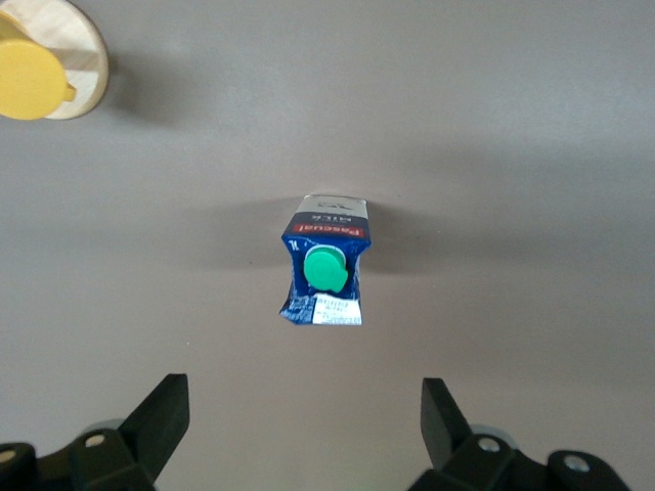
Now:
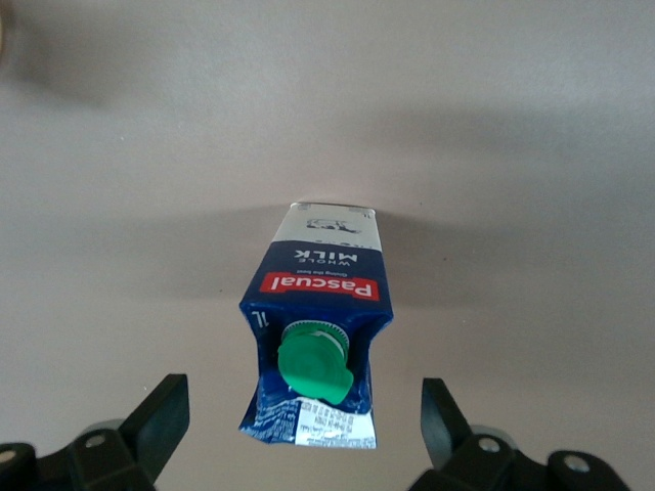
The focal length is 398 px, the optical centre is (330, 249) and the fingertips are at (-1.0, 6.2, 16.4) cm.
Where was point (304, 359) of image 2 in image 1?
[319, 266]
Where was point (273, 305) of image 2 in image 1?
[301, 237]
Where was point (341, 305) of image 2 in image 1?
[341, 237]
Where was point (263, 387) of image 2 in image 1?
[294, 285]
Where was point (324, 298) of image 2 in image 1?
[331, 234]
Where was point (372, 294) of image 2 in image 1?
[359, 234]
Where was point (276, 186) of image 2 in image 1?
[294, 183]
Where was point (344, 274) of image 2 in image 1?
[342, 225]
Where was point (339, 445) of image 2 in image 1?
[339, 322]
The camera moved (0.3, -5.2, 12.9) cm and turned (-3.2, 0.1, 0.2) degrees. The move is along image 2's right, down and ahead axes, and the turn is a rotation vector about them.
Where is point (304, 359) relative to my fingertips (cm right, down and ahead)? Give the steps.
Same point in image 1: (319, 266)
Lens distortion: small
Corrected for the turn = (319, 266) rotated by (3.2, -0.1, -0.2) degrees = (318, 244)
Shift in y = 244 - 359 = -115 px
Pixels from centre = 244 - 249 = -5 px
Depth = (focal length · move down - pixels from centre · move ahead) / shift = (398 · (-5.2) - (-5) · 12.9) / (-115) = (-2069.6 - (-64.5)) / (-115) = -2005.1 / (-115) = 17.4 cm
Right of the camera = (x - centre x) · depth / focal length = (304 - 330) · 17.4 / 398 = -1.1 cm
Down from the camera = (y - centre y) · depth / focal length = (359 - 249) · 17.4 / 398 = 4.8 cm
From the fingertips = (right, down, depth) - fingertips = (-1.1, 4.8, 17.4) - (-1.0, 6.2, 16.4) = (-0.1, -1.4, 1.0) cm
If I closed now, would that point be between the fingertips? maybe
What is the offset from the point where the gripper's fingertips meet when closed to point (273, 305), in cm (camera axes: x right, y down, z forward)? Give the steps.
Same point in image 1: (301, 237)
Lens distortion: small
Corrected for the turn = (301, 237) rotated by (3.2, -0.1, -0.2) degrees = (300, 215)
Shift in y = 215 - 305 = -90 px
Pixels from centre = 215 - 249 = -34 px
Depth = (focal length · move down - pixels from centre · move ahead) / shift = (398 · (-5.2) - (-34) · 12.9) / (-90) = (-2069.6 - (-438.6)) / (-90) = -1631 / (-90) = 18.1 cm
Right of the camera = (x - centre x) · depth / focal length = (273 - 330) · 18.1 / 398 = -2.6 cm
Down from the camera = (y - centre y) · depth / focal length = (305 - 249) · 18.1 / 398 = 2.5 cm
From the fingertips = (right, down, depth) - fingertips = (-2.6, 2.5, 18.1) - (-1.0, 6.2, 16.4) = (-1.6, -3.7, 1.7) cm
If I closed now, would that point be between the fingertips? no
